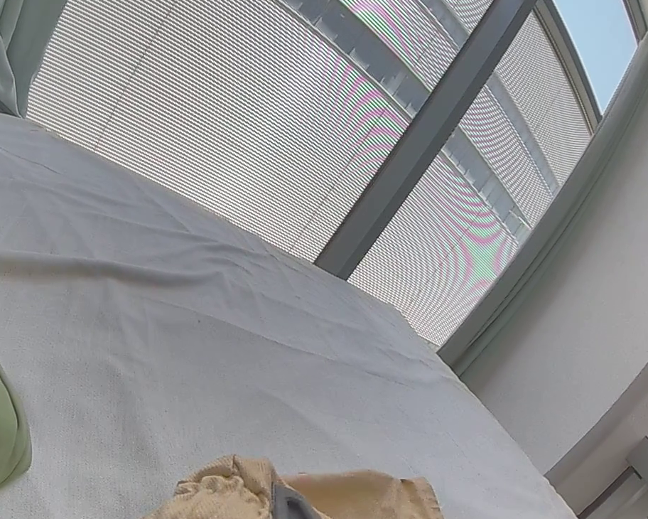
> I'm trying to tell which is farther from the camera, point column 311, row 37 or point column 442, row 227.
point column 442, row 227
> which is deeper point column 398, row 319 or point column 187, row 59
point column 398, row 319
> Work out which of point column 163, row 165 and point column 376, row 136 is closer to the camera.
point column 163, row 165
> Please report the distance between the lens and point column 512, row 185. A rough figure will do.
1.8 metres
> Could you work out the distance between point column 376, row 136 and point column 163, row 165? A rough figure will do.
0.8 metres
